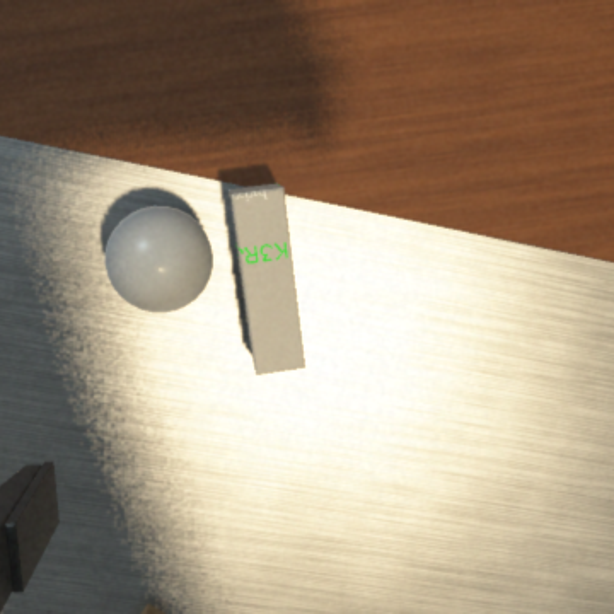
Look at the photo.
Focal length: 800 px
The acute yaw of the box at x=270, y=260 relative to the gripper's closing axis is 83°.
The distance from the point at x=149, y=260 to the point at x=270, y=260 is 0.048 m.
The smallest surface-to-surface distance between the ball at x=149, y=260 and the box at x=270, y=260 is 0.010 m.
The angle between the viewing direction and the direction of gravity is 14°.
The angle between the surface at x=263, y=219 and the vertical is 90°.
